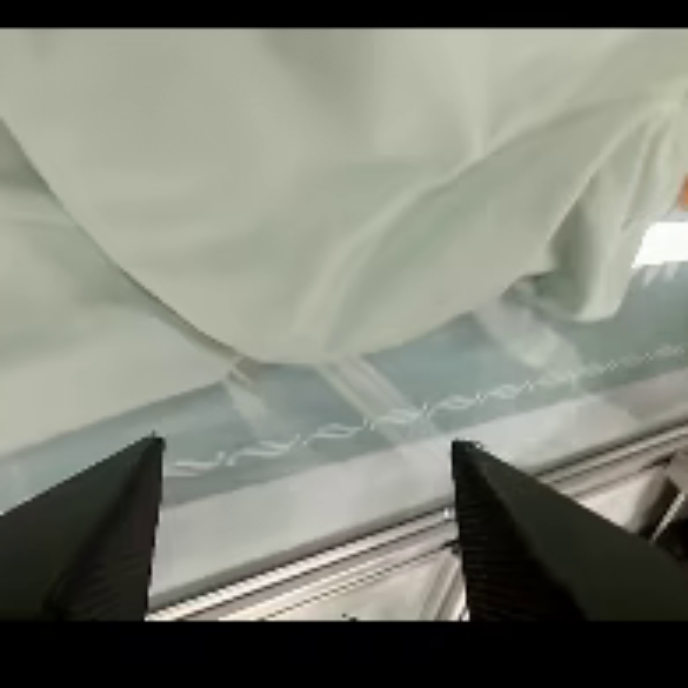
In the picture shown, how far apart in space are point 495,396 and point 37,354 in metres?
0.232

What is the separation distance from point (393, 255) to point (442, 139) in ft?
0.145

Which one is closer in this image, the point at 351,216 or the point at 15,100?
the point at 15,100

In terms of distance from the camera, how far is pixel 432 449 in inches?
15.70

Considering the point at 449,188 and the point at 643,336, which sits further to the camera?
the point at 643,336

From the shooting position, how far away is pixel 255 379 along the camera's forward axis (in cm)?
30.0

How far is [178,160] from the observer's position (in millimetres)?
238

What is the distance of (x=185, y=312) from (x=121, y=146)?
5.9 centimetres

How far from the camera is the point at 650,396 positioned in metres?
0.516

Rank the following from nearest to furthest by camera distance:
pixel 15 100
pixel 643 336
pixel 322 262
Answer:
pixel 15 100 < pixel 322 262 < pixel 643 336

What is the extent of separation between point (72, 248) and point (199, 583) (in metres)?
0.173

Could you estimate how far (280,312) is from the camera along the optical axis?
11.22 inches

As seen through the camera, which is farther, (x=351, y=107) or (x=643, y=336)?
(x=643, y=336)

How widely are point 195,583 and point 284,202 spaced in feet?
0.561

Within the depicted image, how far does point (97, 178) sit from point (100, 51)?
34 mm

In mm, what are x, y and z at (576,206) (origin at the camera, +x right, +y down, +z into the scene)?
(96, -57, 354)

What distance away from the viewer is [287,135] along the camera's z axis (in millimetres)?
257

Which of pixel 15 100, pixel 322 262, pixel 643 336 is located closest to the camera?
pixel 15 100

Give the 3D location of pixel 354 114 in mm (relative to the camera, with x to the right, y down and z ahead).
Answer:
(3, -73, 269)

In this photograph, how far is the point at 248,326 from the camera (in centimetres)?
28.1

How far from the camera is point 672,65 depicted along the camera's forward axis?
1.119ft

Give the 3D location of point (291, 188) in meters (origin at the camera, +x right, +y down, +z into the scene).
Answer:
(-0.017, -0.049, 0.264)

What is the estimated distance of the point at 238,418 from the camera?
30.6 centimetres
